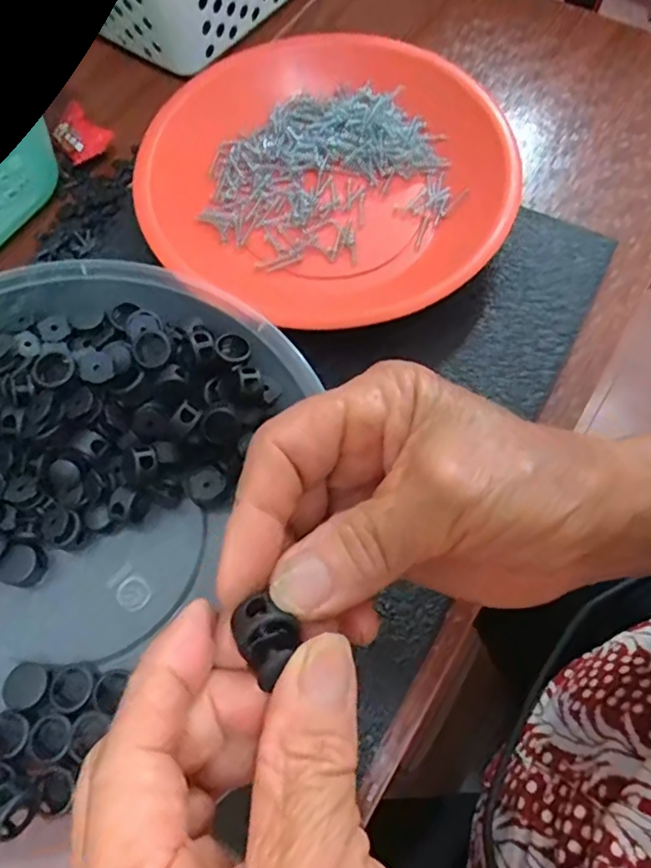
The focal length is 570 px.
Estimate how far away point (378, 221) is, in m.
0.292
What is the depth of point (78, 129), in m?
0.342
